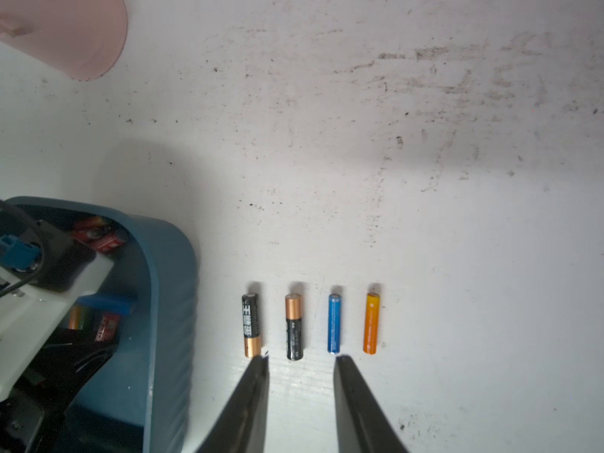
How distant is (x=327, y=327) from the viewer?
21.2 centimetres

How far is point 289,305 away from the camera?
204 mm

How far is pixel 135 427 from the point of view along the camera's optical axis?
0.244 metres

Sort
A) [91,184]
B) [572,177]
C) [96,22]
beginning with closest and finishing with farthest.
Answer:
[572,177] < [96,22] < [91,184]

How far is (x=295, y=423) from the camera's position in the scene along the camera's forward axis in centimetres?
22.1

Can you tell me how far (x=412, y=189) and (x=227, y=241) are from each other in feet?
0.517

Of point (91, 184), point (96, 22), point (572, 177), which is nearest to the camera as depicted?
point (572, 177)

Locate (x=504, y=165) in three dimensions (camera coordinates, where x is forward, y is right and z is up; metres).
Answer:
(0.187, 0.146, 0.041)

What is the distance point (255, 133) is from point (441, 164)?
0.148m

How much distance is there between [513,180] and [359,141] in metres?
0.112

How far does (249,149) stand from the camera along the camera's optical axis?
0.709ft

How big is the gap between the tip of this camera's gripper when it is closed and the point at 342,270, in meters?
0.119

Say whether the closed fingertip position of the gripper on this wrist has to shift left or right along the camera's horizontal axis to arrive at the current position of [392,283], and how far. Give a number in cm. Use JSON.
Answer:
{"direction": "right", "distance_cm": 7.3}

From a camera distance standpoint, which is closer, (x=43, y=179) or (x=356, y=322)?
(x=356, y=322)

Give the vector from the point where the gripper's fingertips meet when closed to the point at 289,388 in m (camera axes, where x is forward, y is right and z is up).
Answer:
(0.125, -0.009, -0.080)

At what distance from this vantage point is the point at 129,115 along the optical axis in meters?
0.233

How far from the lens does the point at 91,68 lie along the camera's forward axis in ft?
0.745

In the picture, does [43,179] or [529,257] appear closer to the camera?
[529,257]

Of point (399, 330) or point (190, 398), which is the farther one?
point (190, 398)

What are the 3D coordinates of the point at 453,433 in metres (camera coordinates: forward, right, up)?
(0.201, 0.117, -0.150)

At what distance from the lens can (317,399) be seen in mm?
216

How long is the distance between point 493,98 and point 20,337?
0.341m

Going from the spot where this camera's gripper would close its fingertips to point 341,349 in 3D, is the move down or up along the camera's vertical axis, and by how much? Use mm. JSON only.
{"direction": "down", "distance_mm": 44}

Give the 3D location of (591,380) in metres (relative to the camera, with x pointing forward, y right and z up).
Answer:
(0.184, 0.203, -0.101)

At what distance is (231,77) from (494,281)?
25.7cm

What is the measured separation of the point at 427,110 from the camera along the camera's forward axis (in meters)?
0.193

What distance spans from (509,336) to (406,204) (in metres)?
0.116
